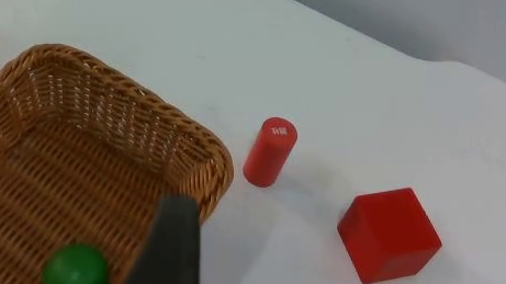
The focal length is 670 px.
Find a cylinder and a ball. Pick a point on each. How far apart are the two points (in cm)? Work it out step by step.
Cylinder: at (270, 151), depth ≈ 53.0 cm
Ball: at (76, 275), depth ≈ 43.4 cm
Gap across the image ≈ 15.7 cm
Depth gap = 53.0 − 43.4 = 9.6 cm
Straight-line distance = √(gap across the image² + depth gap²) = √(15.7² + 9.6²) = 18.4 cm
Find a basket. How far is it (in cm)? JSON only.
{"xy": [82, 67], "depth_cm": 54.0}
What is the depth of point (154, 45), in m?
0.661
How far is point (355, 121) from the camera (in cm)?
63.3
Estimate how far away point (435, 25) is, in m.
0.724
